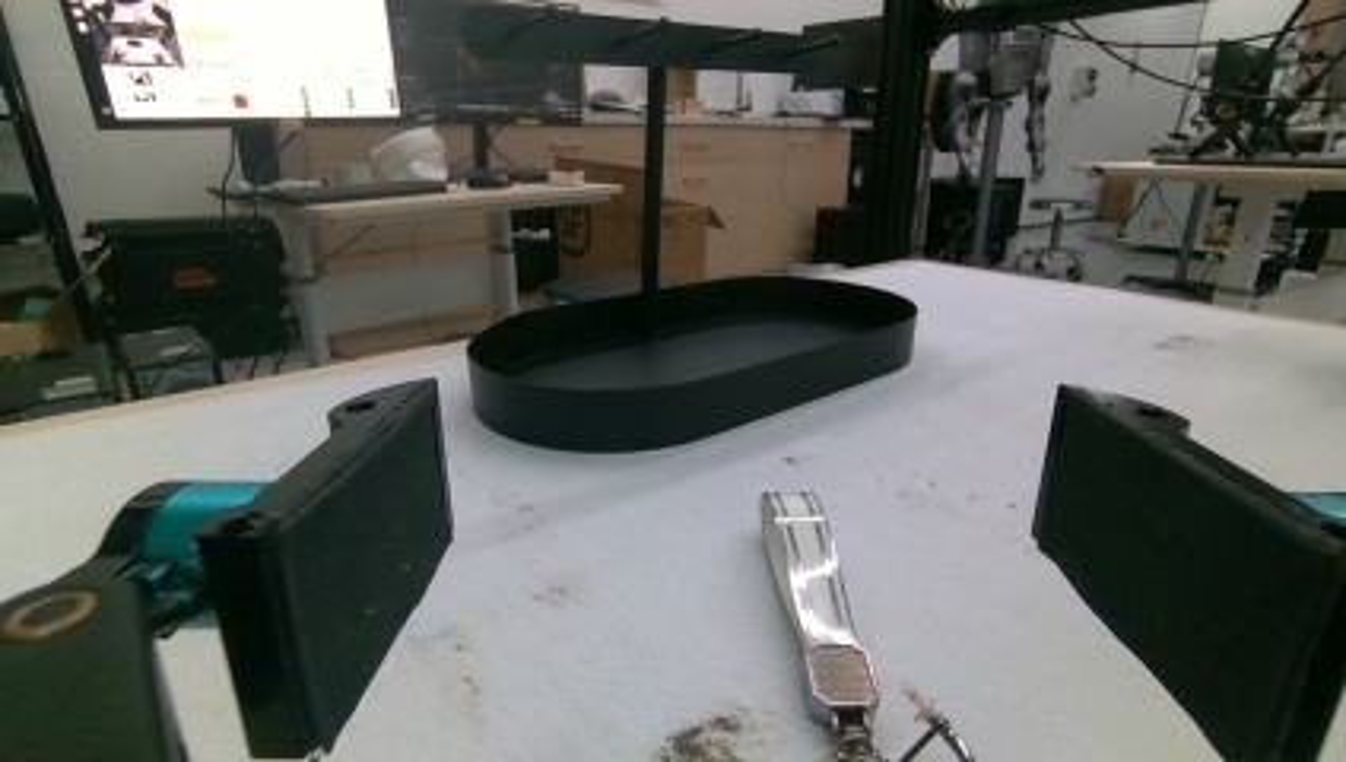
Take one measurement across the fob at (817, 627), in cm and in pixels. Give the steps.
Real span ≈ 1.6 cm
Opposite edges: (794, 634), (852, 619)
Span in pixels = √((852 - 794)² + (634 - 619)²) = 60 px
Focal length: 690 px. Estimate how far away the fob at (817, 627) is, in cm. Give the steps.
Distance = focal length × real span / span in pixels = 690 × 1.6 / 60 = 18.4 cm
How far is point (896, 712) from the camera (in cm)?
17.0
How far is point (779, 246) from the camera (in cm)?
336.7
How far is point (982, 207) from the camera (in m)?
3.517
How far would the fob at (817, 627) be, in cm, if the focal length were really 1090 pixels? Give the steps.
Distance = focal length × real span / span in pixels = 1090 × 1.6 / 60 = 29.1 cm
